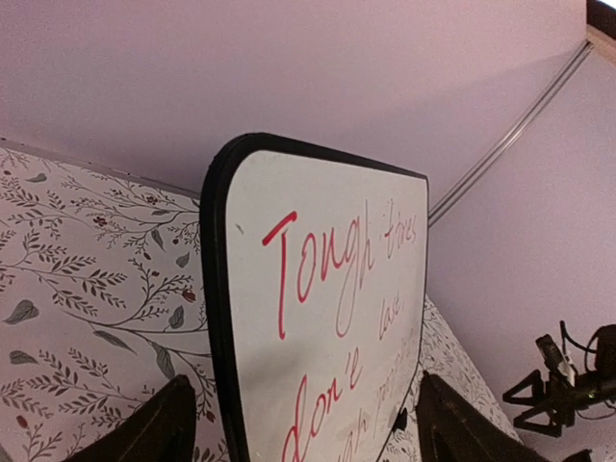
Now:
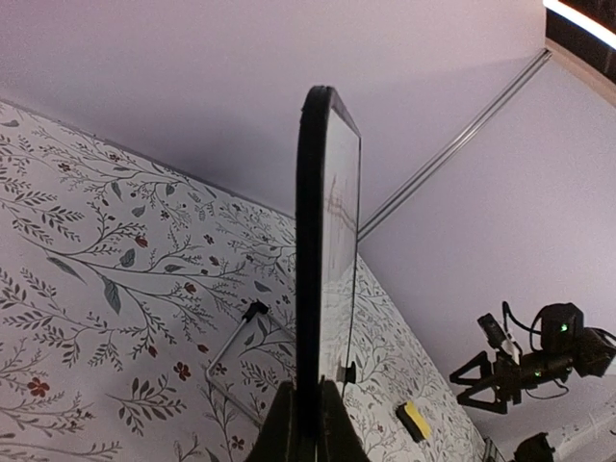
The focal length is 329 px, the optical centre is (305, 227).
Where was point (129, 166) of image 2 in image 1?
[168, 208]
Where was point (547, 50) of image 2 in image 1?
[588, 42]
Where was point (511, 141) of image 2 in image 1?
[557, 143]
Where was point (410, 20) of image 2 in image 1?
[452, 26]
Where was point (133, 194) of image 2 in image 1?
[175, 241]
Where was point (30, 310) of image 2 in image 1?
[84, 393]
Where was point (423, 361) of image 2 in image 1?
[471, 375]
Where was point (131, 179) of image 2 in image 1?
[172, 223]
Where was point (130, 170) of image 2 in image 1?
[170, 212]
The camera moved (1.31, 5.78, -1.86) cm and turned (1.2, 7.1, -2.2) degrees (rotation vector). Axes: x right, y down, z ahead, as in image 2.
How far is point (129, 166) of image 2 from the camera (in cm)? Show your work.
In image 1: (168, 208)
Lens distortion: too large to triangulate
Depth ≈ 40.1 cm
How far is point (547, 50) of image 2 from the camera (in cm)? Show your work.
In image 1: (588, 42)
Lens distortion: too large to triangulate
Depth ≈ 76.3 cm
